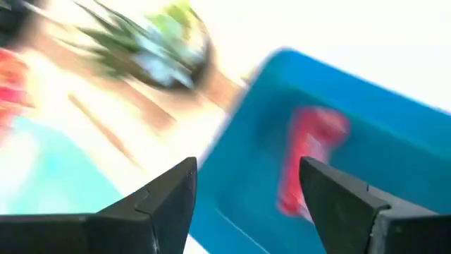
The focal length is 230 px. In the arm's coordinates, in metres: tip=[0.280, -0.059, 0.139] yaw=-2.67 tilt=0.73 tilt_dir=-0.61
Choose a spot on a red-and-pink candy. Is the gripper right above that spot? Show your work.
Red-and-pink candy: pixel (299, 147)
Going straight down, the gripper lands at: (291, 177)
Error right in the picture ~ 0.009 m
Error up in the picture ~ 0.029 m
Picture right, in the arm's axes = (cos(yaw), sin(yaw)) = (cos(-2.67), sin(-2.67)) = (-0.891, -0.454)
Picture up, in the arm's axes = (-sin(yaw), cos(yaw)) = (0.454, -0.891)
Move = error right * picture right + error up * picture up = 0.009 * (-0.891, -0.454) + 0.029 * (0.454, -0.891) = (0.005, -0.030) m
Goal = tip + move = (0.280, -0.059) + (0.005, -0.030) = (0.285, -0.089) m
Length of the move = sqrt(0.005**2 + (-0.030)**2) = 0.030 m
Lined up (within 0.02 m)? 0.030 >= 0.02, so no
